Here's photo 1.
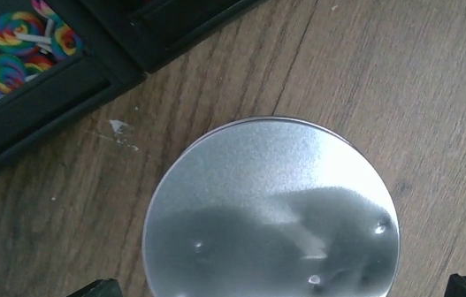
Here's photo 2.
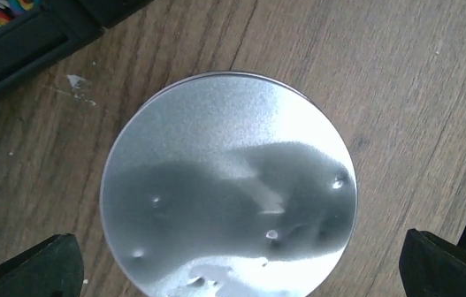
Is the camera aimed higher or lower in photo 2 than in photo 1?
lower
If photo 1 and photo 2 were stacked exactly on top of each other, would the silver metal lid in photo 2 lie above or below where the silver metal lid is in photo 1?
above
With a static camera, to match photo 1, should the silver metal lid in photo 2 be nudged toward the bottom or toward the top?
toward the bottom
